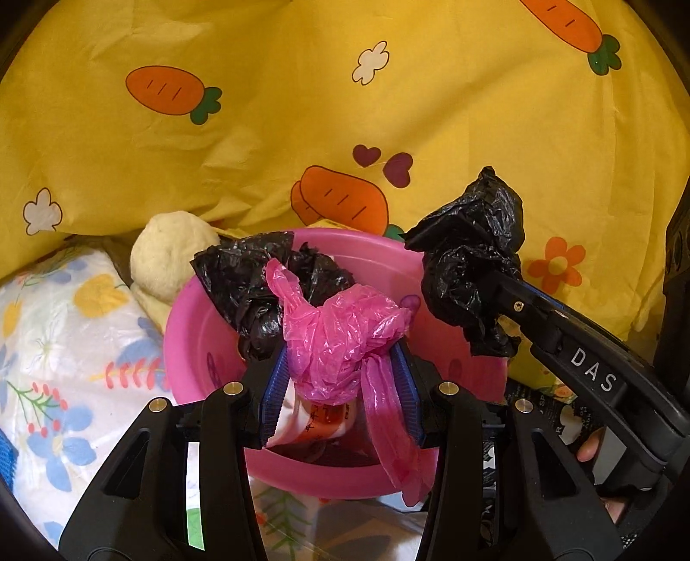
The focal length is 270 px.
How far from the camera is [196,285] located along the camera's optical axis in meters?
0.175

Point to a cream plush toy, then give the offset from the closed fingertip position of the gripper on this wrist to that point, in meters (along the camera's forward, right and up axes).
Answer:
(168, 255), offset (0.143, -0.213, 0.059)

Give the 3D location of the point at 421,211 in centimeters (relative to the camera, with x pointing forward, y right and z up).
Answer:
(34.1, 11.0, 8.7)

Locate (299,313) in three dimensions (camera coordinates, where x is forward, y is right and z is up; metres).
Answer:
(0.102, -0.017, -0.015)

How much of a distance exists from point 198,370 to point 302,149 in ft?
1.113

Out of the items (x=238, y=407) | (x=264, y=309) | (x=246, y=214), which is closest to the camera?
(x=238, y=407)

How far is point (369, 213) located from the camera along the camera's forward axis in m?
0.389

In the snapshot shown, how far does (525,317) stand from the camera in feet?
0.316

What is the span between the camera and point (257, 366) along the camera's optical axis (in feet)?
0.293

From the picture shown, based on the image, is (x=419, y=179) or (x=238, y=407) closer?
(x=238, y=407)

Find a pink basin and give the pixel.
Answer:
[194, 328]

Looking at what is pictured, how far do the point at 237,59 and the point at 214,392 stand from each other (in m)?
0.450

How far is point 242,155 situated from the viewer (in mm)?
403

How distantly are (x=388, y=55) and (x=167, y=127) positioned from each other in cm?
33.6

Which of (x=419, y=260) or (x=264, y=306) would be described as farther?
(x=419, y=260)

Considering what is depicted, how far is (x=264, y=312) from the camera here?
0.173m

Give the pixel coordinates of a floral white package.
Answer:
[65,345]

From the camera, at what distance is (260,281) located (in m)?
0.181

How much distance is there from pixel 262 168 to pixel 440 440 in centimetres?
46.9

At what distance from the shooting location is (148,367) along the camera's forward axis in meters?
0.174

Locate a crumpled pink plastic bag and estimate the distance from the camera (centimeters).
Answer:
[341, 341], 9.3 centimeters
